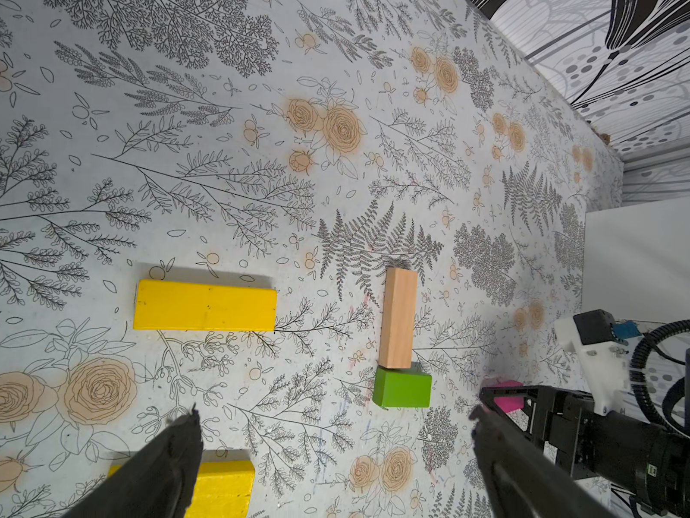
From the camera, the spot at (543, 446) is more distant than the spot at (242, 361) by 85 millimetres.
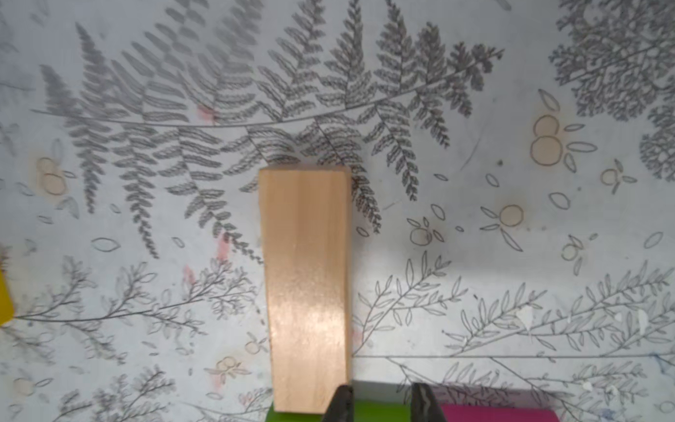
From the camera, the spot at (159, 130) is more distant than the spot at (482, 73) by 23 millimetres.
